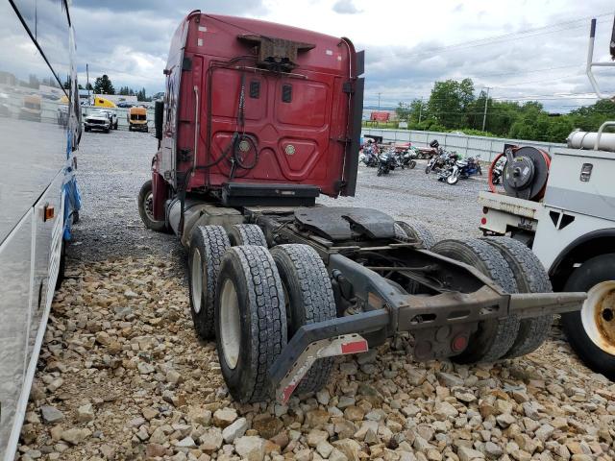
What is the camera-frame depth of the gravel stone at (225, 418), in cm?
312.3
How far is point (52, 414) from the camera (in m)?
3.100
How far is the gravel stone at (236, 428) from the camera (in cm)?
301.4
